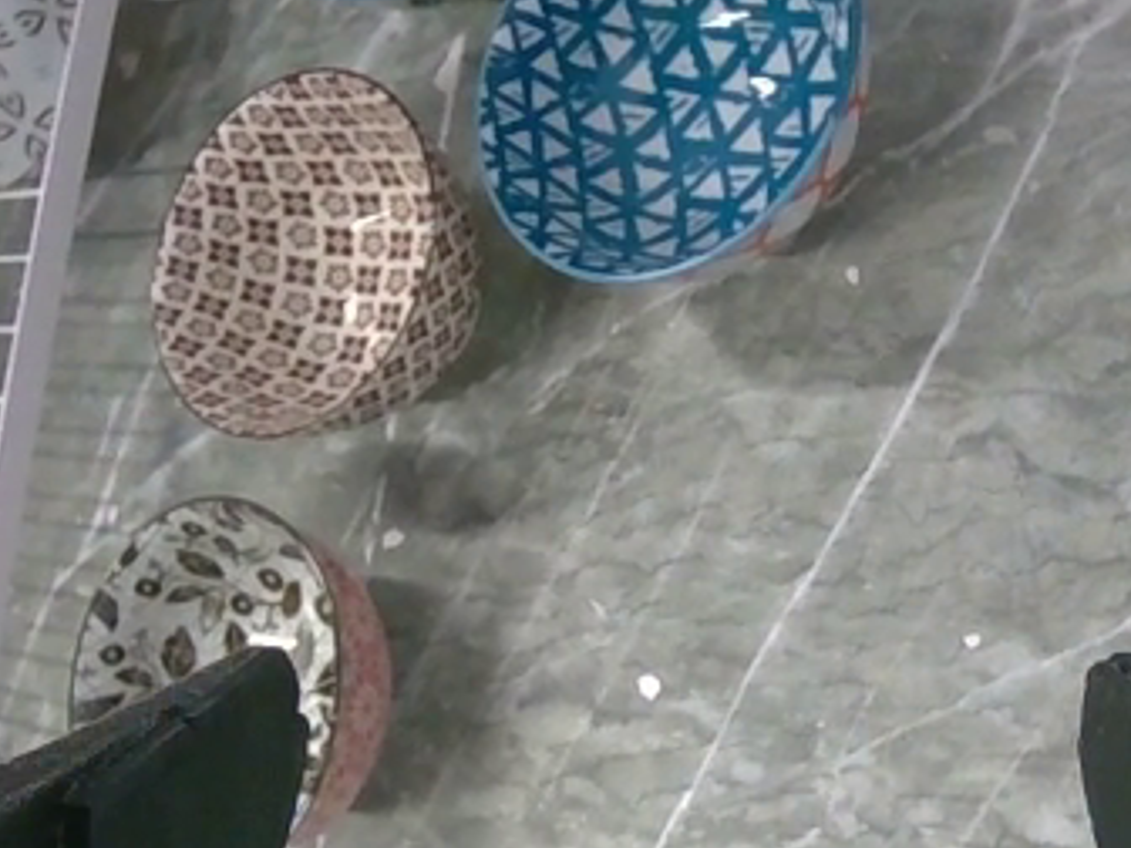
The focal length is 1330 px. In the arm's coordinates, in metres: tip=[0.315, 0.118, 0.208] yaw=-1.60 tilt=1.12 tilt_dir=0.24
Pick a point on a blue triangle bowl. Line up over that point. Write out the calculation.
Blue triangle bowl: at (671, 65)
Where the gripper would land: (1120, 709)
Gap right in the picture ≈ -0.119 m
Gap up in the picture ≈ 0.189 m
Picture right, in the arm's axes = (cos(yaw), sin(yaw)) = (cos(-1.60), sin(-1.60)) = (-0.029, -1.000)
Picture up, in the arm's axes = (-sin(yaw), cos(yaw)) = (1.000, -0.029)
Move = gap right * picture right + gap up * picture up = -0.119 * (-0.029, -1.000) + 0.189 * (1.000, -0.029) = (0.192, 0.114) m
Target = tip + move = (0.315, 0.118) + (0.192, 0.114) = (0.507, 0.232) m
Length of the move = sqrt(0.192^2 + 0.114^2) = 0.223 m
Already lined up (within 0.02 m)? 0.223 >= 0.02, so no
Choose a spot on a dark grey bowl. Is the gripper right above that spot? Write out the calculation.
Dark grey bowl: at (210, 600)
Where the gripper would land: (1120, 709)
Gap right in the picture ≈ -0.286 m
Gap up in the picture ≈ 0.036 m
Picture right, in the arm's axes = (cos(yaw), sin(yaw)) = (cos(-1.60), sin(-1.60)) = (-0.029, -1.000)
Picture up, in the arm's axes = (-sin(yaw), cos(yaw)) = (1.000, -0.029)
Move = gap right * picture right + gap up * picture up = -0.286 * (-0.029, -1.000) + 0.036 * (1.000, -0.029) = (0.044, 0.285) m
Target = tip + move = (0.315, 0.118) + (0.044, 0.285) = (0.359, 0.403) m
Length of the move = sqrt(0.044^2 + 0.285^2) = 0.288 m
Lined up (within 0.02 m)? 0.288 >= 0.02, so no
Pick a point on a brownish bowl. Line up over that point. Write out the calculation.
Brownish bowl: at (311, 250)
Where the gripper would land: (1120, 709)
Gap right in the picture ≈ -0.257 m
Gap up in the picture ≈ 0.154 m
Picture right, in the arm's axes = (cos(yaw), sin(yaw)) = (cos(-1.60), sin(-1.60)) = (-0.029, -1.000)
Picture up, in the arm's axes = (-sin(yaw), cos(yaw)) = (1.000, -0.029)
Move = gap right * picture right + gap up * picture up = -0.257 * (-0.029, -1.000) + 0.154 * (1.000, -0.029) = (0.161, 0.253) m
Target = tip + move = (0.315, 0.118) + (0.161, 0.253) = (0.476, 0.371) m
Length of the move = sqrt(0.161^2 + 0.253^2) = 0.300 m
Already lined up (within 0.02 m)? 0.300 >= 0.02, so no
